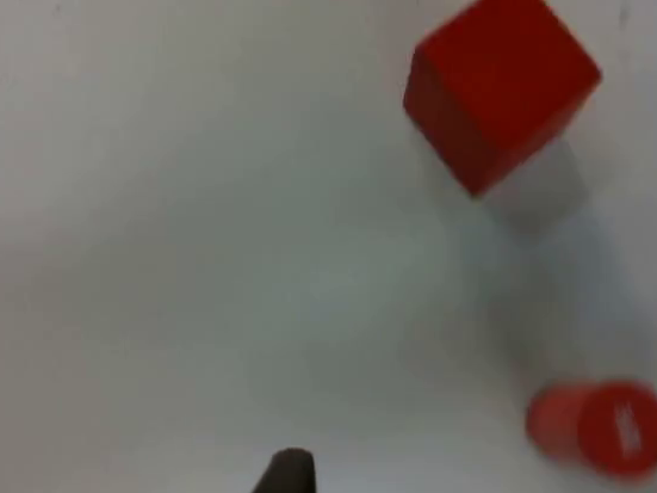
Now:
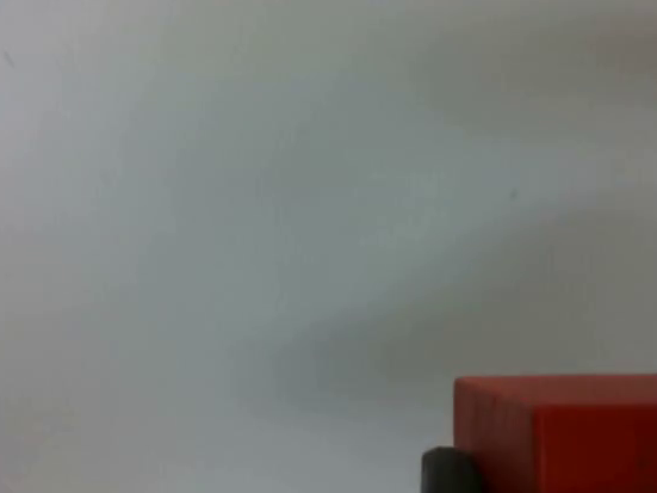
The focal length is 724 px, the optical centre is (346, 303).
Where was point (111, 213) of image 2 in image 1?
[144, 85]
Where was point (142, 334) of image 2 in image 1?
[188, 164]
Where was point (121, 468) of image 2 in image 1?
[199, 262]
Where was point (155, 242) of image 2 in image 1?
[180, 97]
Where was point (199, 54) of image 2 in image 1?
out of view
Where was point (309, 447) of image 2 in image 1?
[328, 214]
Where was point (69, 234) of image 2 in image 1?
[119, 107]
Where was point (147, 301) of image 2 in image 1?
[185, 140]
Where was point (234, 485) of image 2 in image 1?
[282, 254]
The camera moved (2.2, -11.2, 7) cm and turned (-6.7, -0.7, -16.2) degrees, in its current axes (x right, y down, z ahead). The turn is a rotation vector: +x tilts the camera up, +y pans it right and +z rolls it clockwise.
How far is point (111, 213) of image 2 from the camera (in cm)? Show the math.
Match in image 1: (144, 85)
Lens distortion: small
Without the rotation = (144, 85) rotated by (6.7, 0.7, 16.2) degrees = (228, -59)
Shift in y = -59 - 213 = -272 px
Pixels from centre = -59 - 303 = -362 px
Depth = (focal length · move down - pixels from centre · move ahead) / shift = (724 · (-11.2) - (-362) · 7) / (-272) = (-8108.8 - (-2534)) / (-272) = -5574.8 / (-272) = 20.5 cm
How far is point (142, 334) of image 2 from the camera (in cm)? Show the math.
Match in image 1: (188, 164)
Lens distortion: small
Without the rotation = (188, 164) rotated by (6.7, 0.7, 16.2) degrees = (251, 36)
Shift in y = 36 - 334 = -298 px
Pixels from centre = 36 - 303 = -267 px
Depth = (focal length · move down - pixels from centre · move ahead) / shift = (724 · (-11.2) - (-267) · 7) / (-298) = (-8108.8 - (-1869)) / (-298) = -6239.8 / (-298) = 20.9 cm
